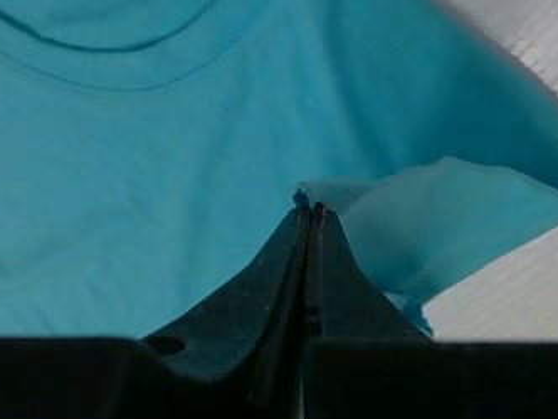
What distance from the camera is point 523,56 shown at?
21.8 cm

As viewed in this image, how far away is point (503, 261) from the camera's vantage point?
0.273 meters

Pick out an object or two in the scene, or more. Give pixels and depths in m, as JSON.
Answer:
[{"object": "sleeve", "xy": [456, 206], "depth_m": 0.248}]

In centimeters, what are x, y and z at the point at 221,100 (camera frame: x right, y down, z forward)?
(-2.3, -4.4, 26.3)

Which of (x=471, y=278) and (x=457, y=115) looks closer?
(x=457, y=115)

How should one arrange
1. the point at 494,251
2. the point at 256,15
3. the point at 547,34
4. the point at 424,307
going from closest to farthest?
the point at 547,34
the point at 256,15
the point at 494,251
the point at 424,307

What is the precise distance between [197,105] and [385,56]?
80 mm

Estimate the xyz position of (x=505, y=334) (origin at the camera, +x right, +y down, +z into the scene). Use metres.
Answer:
(0.102, 0.056, 0.298)

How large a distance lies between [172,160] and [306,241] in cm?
17.5

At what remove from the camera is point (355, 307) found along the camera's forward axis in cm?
9.2

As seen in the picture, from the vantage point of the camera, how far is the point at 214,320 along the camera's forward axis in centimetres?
8.8

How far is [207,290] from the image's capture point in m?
0.333

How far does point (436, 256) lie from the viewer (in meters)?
0.258

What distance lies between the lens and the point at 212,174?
11.31 inches

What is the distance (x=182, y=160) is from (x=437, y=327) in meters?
0.138

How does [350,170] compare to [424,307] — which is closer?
[350,170]

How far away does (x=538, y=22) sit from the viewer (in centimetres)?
21.0
